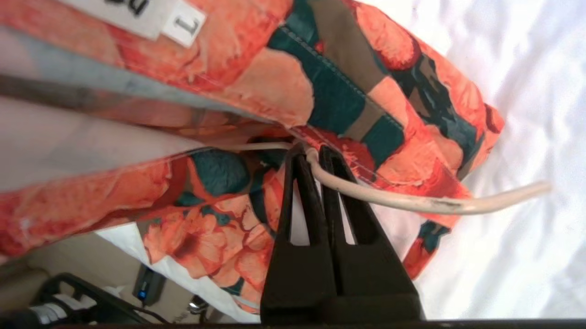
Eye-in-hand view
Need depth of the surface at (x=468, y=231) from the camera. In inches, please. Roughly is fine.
12 in
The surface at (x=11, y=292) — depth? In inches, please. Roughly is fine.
50 in
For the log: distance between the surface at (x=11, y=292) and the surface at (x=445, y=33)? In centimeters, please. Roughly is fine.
182 cm
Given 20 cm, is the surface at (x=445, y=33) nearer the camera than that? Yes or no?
No
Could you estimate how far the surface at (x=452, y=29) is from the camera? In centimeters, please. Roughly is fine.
31 cm
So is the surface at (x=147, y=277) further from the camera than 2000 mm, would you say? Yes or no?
No
